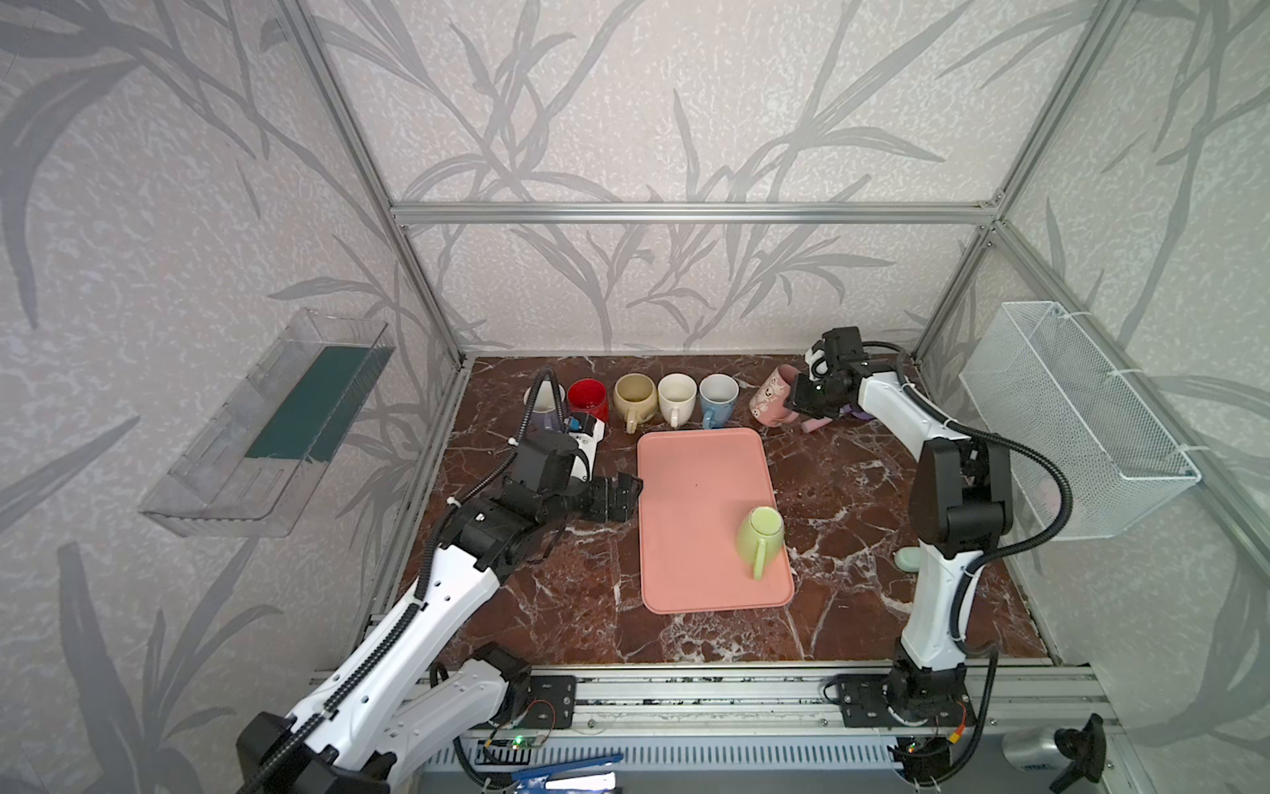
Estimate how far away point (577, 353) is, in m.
1.259
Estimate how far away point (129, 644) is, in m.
0.524
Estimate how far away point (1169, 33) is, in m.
0.664
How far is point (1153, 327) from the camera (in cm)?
68.8
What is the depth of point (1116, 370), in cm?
70.1
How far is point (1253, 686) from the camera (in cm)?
57.2
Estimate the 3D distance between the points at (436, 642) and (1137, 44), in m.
1.191
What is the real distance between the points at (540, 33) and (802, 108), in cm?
44.5
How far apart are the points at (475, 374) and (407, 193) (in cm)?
43.2
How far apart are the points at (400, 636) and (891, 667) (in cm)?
63.1
